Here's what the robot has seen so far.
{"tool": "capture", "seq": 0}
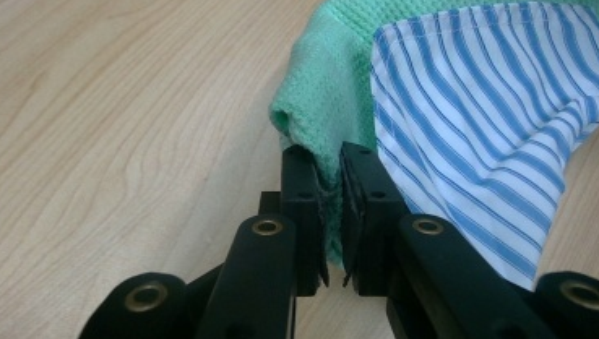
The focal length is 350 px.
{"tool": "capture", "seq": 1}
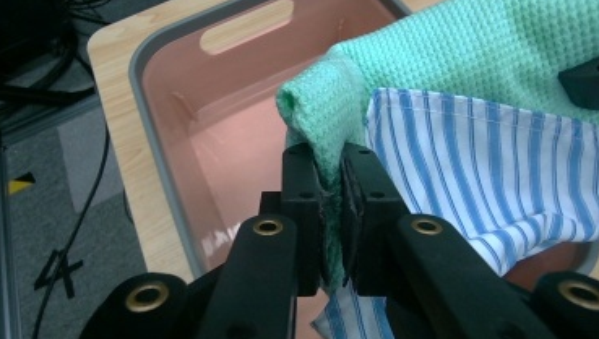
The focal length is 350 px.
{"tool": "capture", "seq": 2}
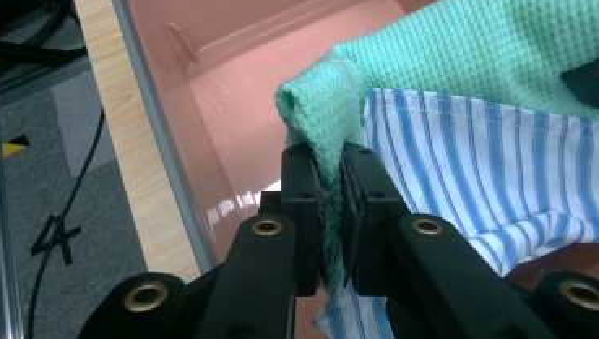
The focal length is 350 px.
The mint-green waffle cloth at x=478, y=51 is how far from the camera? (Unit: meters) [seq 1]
0.121 m
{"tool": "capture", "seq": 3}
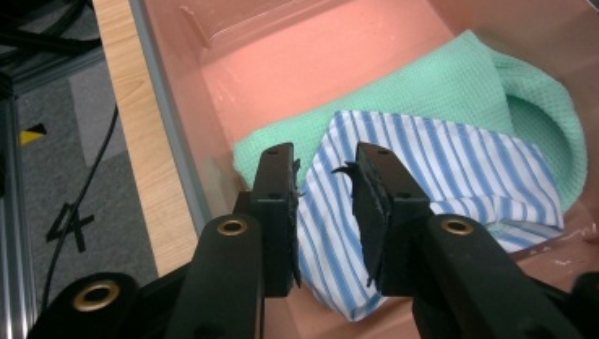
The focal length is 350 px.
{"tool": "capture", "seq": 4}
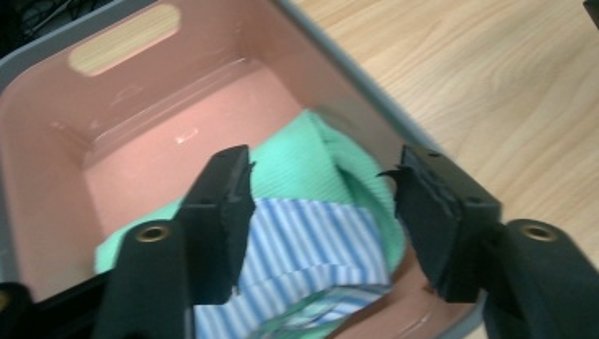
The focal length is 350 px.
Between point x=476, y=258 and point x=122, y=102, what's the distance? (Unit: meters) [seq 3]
0.273 m
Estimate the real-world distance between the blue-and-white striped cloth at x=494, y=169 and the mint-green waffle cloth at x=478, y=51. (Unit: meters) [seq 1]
0.041 m
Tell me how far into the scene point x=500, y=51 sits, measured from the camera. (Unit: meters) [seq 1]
0.120 m
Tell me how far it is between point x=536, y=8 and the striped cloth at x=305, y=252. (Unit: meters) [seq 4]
0.285 m
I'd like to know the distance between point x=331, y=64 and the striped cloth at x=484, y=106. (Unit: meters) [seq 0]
0.071 m
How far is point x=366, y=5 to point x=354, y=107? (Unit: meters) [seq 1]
0.209 m
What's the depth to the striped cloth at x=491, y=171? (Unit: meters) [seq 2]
0.120 m
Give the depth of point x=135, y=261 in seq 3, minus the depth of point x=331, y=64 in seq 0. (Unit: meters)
0.853 m
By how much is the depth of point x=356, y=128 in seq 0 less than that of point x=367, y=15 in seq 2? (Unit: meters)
0.162 m
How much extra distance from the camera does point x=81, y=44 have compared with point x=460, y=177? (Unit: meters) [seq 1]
1.328 m
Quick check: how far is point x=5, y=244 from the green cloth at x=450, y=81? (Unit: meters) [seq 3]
1.293 m
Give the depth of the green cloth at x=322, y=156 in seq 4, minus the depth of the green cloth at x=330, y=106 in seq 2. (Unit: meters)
0.123 m
